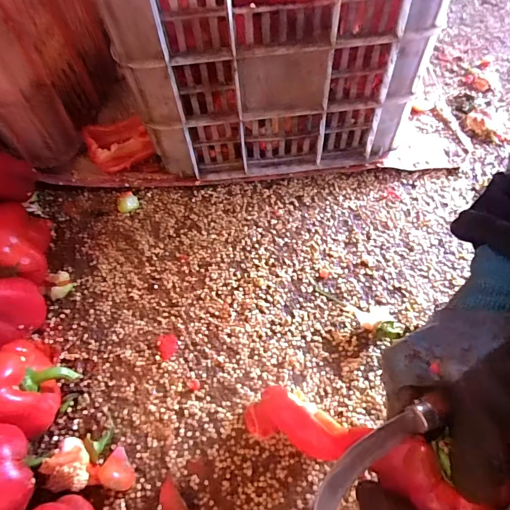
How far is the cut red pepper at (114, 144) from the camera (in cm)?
54.1
